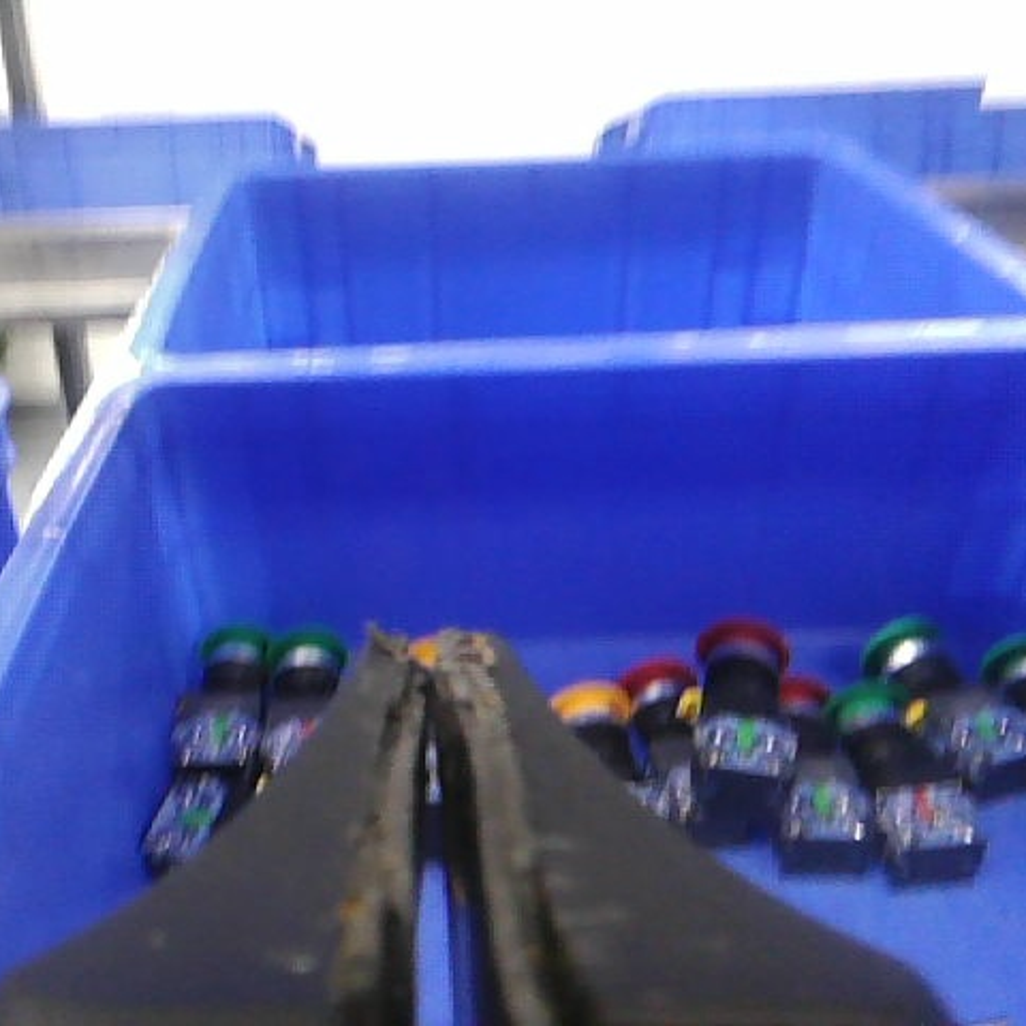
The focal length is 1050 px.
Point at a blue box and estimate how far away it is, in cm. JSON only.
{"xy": [770, 240], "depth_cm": 74.7}
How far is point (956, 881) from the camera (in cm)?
40.2
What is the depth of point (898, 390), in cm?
45.0
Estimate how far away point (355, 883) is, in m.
0.067
